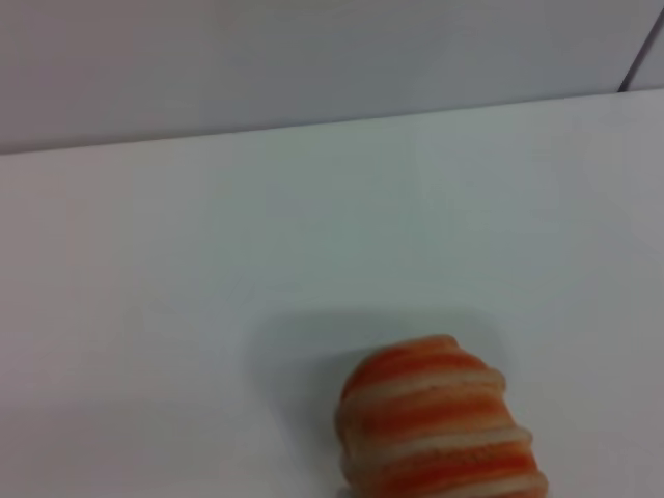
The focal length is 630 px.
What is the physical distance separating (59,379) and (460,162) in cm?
21.9

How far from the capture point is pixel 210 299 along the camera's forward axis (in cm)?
29.2

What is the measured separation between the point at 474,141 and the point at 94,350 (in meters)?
0.216

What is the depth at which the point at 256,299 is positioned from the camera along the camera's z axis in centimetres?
29.2

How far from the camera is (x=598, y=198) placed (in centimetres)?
31.9

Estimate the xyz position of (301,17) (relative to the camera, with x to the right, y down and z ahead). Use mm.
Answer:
(-11, -104, 282)

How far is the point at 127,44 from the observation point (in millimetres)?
284

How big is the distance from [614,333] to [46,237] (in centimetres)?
26.9

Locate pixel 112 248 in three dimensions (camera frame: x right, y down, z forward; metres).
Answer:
(-0.103, -0.002, 0.307)

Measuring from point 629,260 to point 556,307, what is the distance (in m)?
0.045

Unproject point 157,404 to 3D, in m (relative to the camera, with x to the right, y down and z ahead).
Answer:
(-0.070, 0.064, 0.267)

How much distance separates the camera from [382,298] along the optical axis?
0.291 m

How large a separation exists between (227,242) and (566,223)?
0.166 m

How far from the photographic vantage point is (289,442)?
0.257 metres

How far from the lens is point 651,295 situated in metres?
0.289

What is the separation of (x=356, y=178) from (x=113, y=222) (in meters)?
0.124

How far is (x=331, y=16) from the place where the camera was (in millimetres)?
284

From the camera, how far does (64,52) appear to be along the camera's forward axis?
283mm
